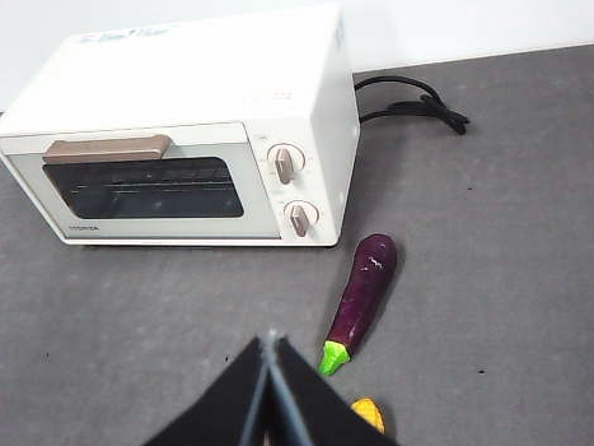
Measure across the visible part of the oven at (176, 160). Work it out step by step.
Real size ≈ 26.4 cm
Endpoints: (160, 25), (186, 244)
Size in the image = sqrt((186 - 160)^2 + (244 - 25)^2) = 221 px
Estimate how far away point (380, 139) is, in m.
0.78
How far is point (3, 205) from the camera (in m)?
0.86
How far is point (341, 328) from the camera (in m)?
0.55
